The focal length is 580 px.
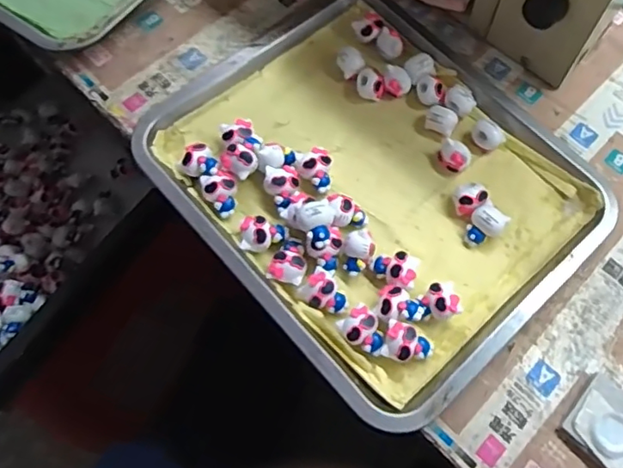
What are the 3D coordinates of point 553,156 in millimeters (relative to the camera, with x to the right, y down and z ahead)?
(197, -63, 447)

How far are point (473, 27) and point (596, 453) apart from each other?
357mm

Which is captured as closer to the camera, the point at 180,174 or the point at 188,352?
the point at 180,174

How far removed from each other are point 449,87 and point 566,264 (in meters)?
0.171

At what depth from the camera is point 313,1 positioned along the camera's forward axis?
1.715 ft

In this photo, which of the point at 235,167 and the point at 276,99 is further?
the point at 276,99

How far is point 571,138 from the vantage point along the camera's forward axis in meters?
0.463

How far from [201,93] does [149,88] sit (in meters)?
0.048

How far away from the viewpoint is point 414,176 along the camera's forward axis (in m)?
0.452

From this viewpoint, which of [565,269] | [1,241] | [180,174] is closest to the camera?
[565,269]

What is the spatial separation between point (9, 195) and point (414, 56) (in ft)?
1.610

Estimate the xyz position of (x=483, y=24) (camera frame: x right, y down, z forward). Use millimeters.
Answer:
(152, -185, 488)

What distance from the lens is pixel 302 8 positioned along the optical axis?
1.701ft

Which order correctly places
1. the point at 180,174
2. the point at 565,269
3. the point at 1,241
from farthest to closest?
1. the point at 1,241
2. the point at 180,174
3. the point at 565,269

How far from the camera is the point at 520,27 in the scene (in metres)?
0.464

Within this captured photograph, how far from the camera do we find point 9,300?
627mm

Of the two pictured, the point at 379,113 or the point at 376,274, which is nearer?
the point at 376,274

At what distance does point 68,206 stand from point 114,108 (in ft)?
0.812

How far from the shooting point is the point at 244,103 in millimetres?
473

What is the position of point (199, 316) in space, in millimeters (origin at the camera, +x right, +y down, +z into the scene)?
(-125, 93, 685)

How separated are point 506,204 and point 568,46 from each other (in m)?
0.137

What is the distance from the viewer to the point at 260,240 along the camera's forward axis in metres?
0.412

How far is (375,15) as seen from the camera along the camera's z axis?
19.21 inches
